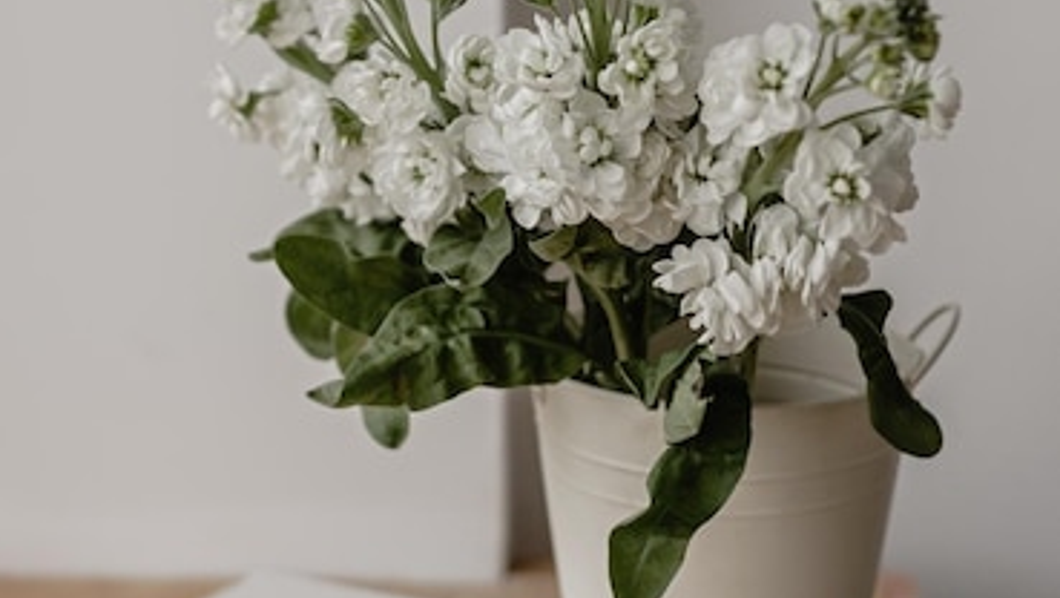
length of the green leaf @ x=458, y=349 - 0.1 m
the green leaf @ x=458, y=349 ↔ the bouquet of white flowers @ x=575, y=176 distance - 0.1 m
